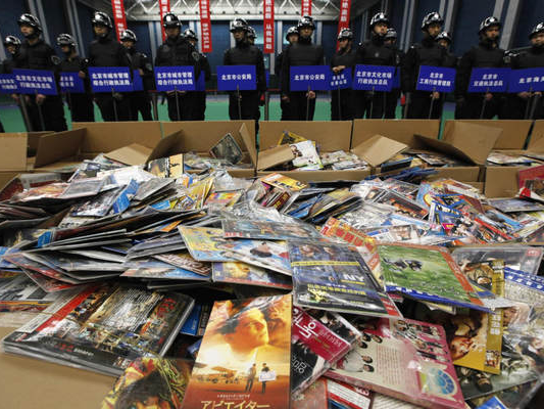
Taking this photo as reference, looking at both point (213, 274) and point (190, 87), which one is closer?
point (213, 274)

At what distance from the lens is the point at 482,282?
34.5 inches

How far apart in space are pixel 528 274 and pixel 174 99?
352cm

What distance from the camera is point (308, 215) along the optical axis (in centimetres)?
134

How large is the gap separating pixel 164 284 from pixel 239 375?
0.35 metres

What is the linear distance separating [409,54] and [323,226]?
121 inches

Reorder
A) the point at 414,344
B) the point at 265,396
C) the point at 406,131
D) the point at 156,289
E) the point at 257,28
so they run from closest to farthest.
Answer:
the point at 265,396, the point at 414,344, the point at 156,289, the point at 406,131, the point at 257,28

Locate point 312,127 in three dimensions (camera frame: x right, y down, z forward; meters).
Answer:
(0.29, -0.54, 1.99)

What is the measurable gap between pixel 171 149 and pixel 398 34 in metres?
9.44

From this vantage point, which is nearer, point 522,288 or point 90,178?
point 522,288

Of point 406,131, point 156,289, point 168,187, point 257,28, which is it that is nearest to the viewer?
point 156,289

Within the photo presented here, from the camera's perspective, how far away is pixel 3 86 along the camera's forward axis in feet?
10.4

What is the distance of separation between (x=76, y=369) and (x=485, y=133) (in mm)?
2225

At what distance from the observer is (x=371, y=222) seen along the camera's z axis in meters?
1.25

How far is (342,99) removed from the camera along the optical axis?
3791 mm

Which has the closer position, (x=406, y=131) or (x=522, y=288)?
(x=522, y=288)

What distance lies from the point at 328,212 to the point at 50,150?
1.64 metres

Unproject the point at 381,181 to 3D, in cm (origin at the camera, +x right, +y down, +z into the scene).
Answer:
(61, -13, 159)

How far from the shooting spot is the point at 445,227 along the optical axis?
1.21 meters

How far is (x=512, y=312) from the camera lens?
0.76m

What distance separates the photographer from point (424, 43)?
3340 mm

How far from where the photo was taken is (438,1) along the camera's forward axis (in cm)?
672

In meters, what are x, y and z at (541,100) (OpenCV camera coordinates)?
(3.46, -1.33, 3.61)
